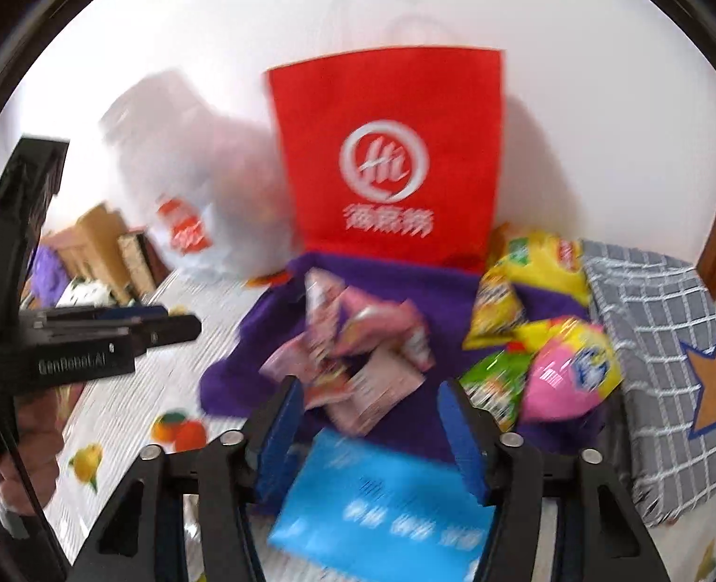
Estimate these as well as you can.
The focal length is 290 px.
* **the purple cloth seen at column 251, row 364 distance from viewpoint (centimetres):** 26.0
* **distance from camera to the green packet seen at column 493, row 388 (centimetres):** 19.8
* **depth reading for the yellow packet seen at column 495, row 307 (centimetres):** 24.4
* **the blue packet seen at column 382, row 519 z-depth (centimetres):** 12.2
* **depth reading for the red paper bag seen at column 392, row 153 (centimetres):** 25.5
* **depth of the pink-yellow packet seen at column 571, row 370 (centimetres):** 15.3
